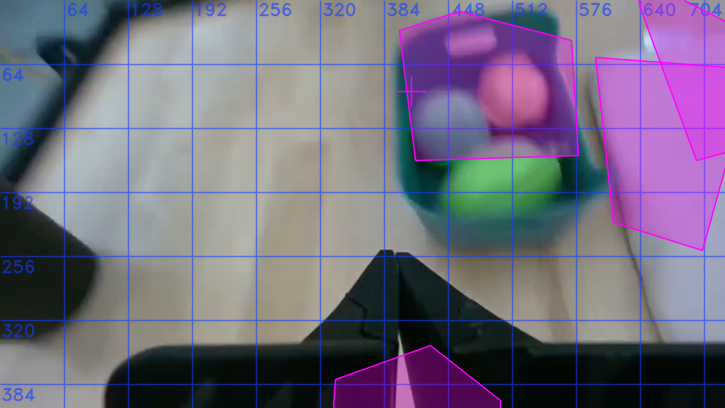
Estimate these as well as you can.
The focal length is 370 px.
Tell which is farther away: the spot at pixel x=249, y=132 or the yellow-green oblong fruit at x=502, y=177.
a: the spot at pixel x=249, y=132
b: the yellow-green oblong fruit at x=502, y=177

a

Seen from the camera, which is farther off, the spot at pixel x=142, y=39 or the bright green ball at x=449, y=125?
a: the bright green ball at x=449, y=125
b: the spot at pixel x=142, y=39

b

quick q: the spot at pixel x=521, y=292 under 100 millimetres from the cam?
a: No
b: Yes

a

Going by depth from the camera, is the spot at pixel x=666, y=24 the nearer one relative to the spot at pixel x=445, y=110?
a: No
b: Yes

a

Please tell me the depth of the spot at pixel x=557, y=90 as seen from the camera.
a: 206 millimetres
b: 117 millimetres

a

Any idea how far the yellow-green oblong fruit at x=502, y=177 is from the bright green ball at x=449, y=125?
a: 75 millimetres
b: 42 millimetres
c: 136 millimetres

b

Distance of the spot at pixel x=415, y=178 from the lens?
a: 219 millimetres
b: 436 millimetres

a

